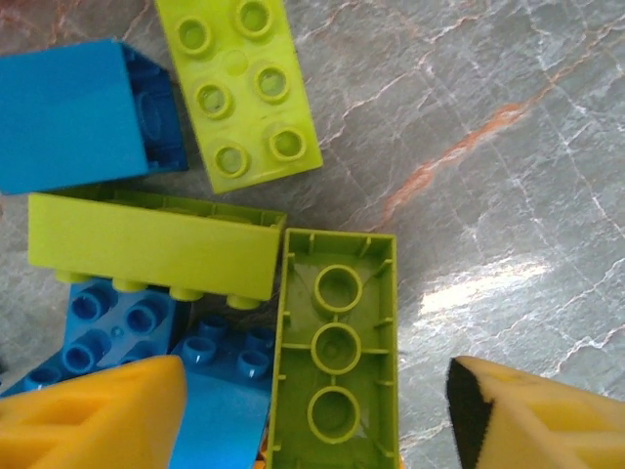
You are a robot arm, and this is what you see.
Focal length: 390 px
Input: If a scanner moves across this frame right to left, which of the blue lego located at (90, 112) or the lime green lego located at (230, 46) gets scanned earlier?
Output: the lime green lego
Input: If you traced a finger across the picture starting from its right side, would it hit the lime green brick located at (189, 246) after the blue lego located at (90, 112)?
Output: no
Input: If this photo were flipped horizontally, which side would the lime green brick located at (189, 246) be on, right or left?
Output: right
